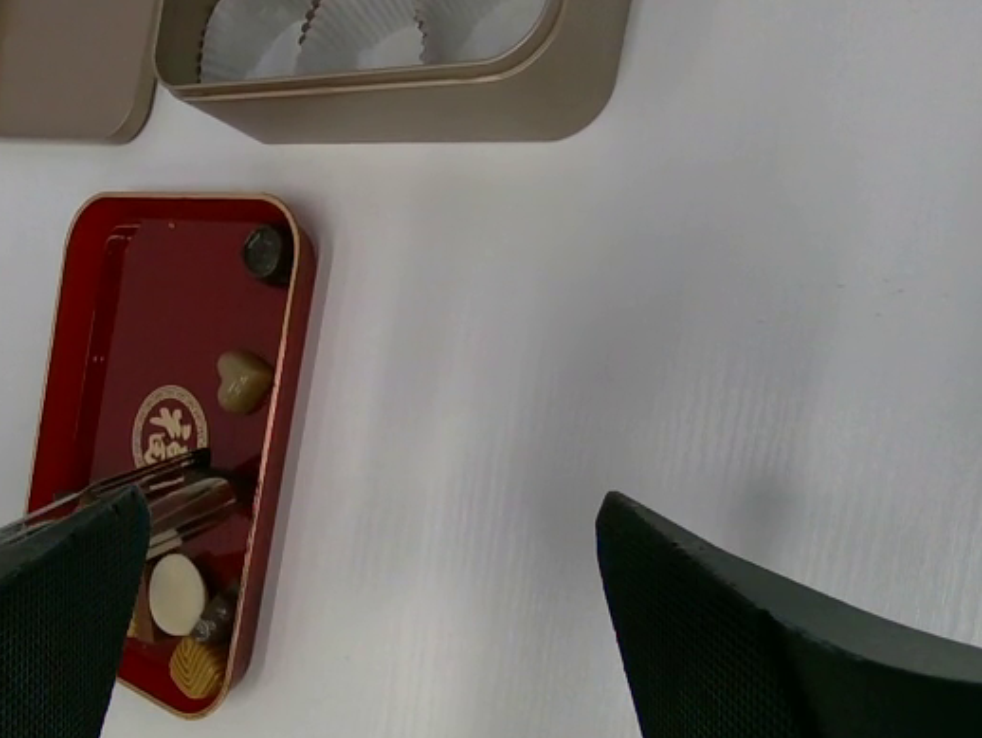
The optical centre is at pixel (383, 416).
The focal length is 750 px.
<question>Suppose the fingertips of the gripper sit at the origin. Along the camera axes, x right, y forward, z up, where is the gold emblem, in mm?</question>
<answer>(-107, 227, 12)</answer>
